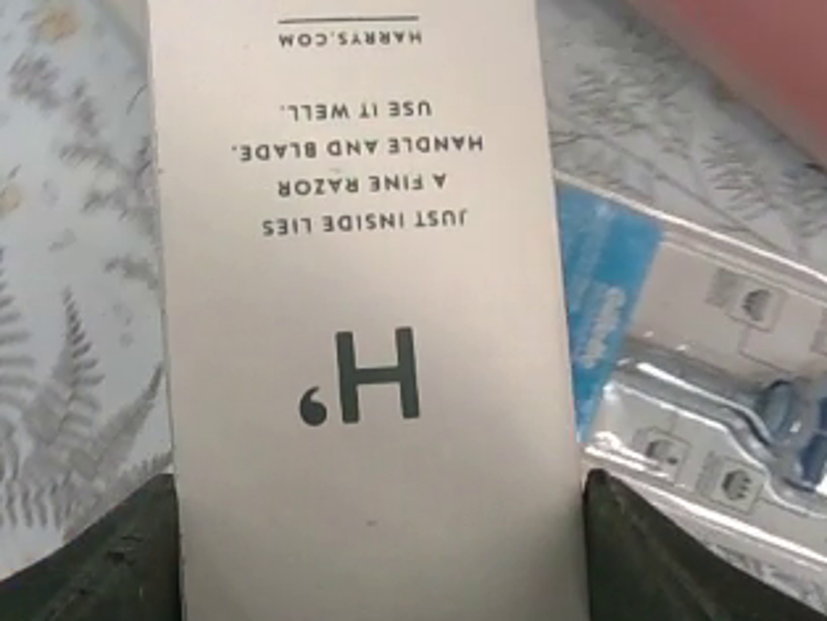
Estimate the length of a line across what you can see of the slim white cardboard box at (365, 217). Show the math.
Actual size ≈ 5.4 cm
Edge pixels: (165, 229), (554, 206)
Size in pixels = √((554 - 165)² + (229 - 206)²) = 390 px
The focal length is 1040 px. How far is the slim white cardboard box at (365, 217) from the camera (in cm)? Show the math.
Distance from the camera = focal length · actual size / size in pixels = 1040 · 5.4 / 390 = 14.4 cm
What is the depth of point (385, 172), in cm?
14.5
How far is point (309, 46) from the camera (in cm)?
14.7
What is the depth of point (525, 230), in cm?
14.6
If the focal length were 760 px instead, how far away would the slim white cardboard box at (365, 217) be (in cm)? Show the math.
Distance from the camera = focal length · actual size / size in pixels = 760 · 5.4 / 390 = 10.5 cm
